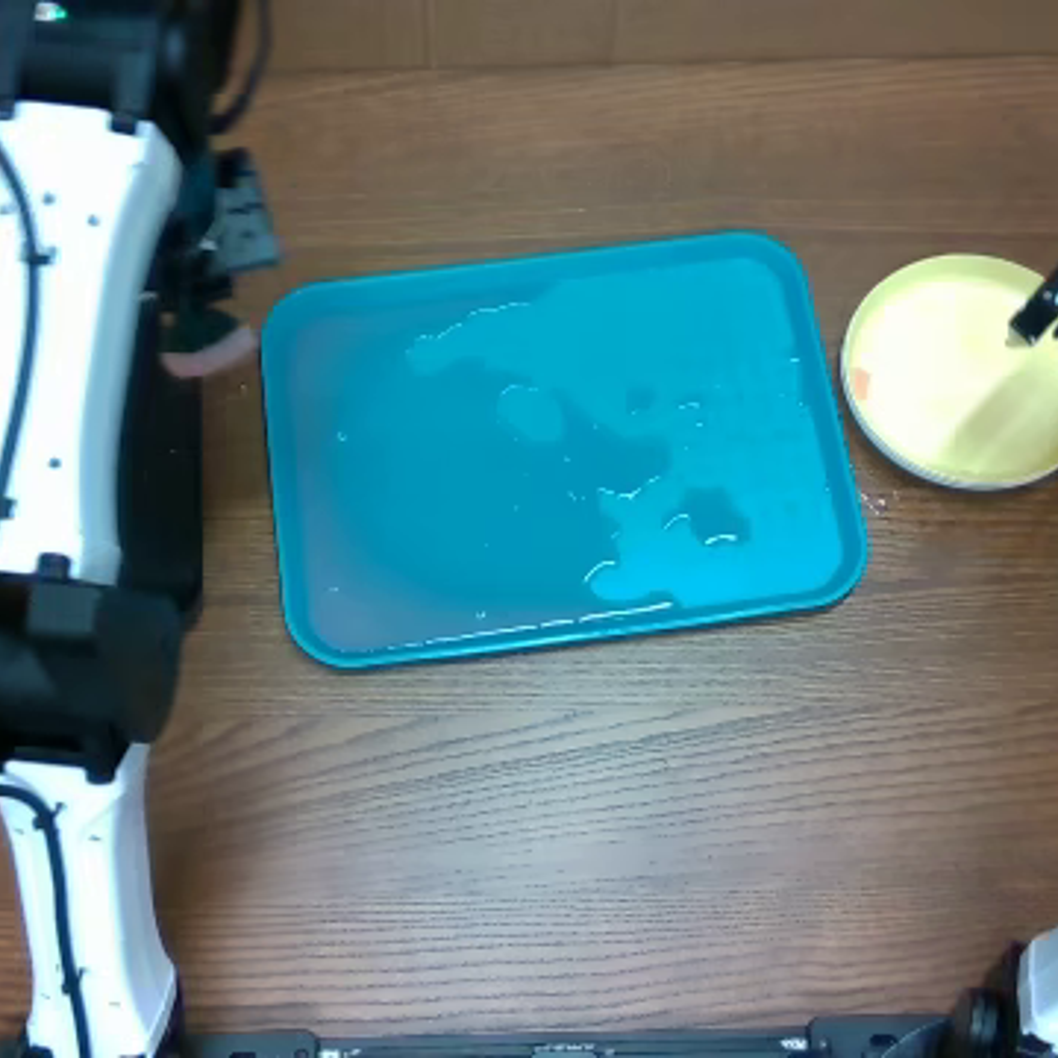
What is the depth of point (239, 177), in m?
0.701
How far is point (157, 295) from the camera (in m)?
0.687
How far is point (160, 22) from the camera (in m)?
0.517
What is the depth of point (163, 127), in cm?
53.3
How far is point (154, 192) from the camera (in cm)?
53.5
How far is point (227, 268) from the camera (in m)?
0.689
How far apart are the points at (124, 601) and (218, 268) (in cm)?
24.1
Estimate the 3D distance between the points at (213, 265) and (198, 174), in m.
0.087
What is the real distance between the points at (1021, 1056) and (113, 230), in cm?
58.0
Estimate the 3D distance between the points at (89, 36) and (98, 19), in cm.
0.8
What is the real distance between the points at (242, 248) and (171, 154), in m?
0.146
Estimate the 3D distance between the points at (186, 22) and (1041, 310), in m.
0.539
